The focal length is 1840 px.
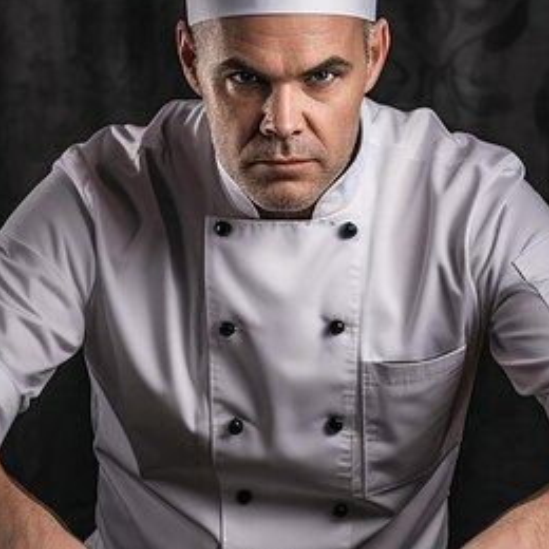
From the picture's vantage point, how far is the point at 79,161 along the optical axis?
3.01 meters

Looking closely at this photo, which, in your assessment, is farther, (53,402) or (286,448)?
(53,402)

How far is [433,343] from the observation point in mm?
2928

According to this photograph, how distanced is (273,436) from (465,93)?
1.12 metres

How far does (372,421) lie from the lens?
2926 millimetres

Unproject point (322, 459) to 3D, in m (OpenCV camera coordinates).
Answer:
(0.08, 0.29, 2.91)

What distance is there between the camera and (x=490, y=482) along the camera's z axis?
3.81 meters

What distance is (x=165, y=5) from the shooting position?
377 cm

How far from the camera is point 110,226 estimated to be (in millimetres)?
2970

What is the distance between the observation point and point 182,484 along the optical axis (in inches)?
117

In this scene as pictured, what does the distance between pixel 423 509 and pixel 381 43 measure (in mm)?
771

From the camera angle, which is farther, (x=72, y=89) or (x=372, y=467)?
(x=72, y=89)

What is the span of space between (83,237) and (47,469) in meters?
1.02

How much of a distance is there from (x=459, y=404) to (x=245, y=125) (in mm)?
719

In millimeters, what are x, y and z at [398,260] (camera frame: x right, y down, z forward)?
(197, -22, 2945)

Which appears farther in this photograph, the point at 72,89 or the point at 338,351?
the point at 72,89

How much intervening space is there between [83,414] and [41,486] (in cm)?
18

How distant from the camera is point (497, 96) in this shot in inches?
148

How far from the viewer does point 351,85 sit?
261 centimetres

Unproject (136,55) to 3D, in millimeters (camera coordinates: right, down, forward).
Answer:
(-282, -444, 3796)

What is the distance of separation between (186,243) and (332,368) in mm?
310
